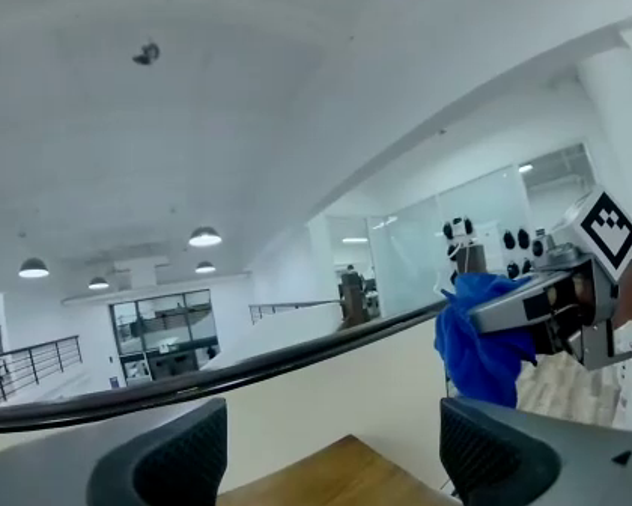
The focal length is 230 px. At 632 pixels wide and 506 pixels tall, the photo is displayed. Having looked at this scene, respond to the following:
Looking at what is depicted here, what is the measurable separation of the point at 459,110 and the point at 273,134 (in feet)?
8.823

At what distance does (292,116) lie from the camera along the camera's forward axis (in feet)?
9.757

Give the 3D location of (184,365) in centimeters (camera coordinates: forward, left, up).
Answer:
(539.4, 372.9, -296.0)

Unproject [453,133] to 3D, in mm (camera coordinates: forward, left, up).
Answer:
(2699, -1840, 1730)

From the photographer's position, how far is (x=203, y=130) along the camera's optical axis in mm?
2795

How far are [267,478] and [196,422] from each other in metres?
0.589

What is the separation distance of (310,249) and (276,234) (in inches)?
29.27

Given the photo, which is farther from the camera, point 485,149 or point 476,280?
point 485,149

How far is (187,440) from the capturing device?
0.064 metres

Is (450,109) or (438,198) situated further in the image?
(438,198)

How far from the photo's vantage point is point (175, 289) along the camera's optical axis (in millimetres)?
5725

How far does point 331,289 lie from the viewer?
3324 mm

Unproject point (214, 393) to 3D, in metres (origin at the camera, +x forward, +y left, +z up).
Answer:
(0.427, 0.235, -0.304)

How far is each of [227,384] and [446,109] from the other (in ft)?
5.643

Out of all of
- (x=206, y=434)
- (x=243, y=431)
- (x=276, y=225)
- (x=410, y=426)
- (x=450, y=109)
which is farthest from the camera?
(x=276, y=225)

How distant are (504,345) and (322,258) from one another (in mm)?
3275

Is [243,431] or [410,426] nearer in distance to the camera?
[243,431]

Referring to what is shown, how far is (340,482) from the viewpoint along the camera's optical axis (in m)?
0.355

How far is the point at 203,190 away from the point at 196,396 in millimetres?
4322

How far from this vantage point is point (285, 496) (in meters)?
0.334

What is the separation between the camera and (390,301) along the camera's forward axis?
3.919 m

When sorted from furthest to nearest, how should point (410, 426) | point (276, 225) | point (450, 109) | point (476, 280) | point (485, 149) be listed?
point (276, 225) → point (485, 149) → point (450, 109) → point (410, 426) → point (476, 280)

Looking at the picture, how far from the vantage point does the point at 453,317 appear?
6.40 inches
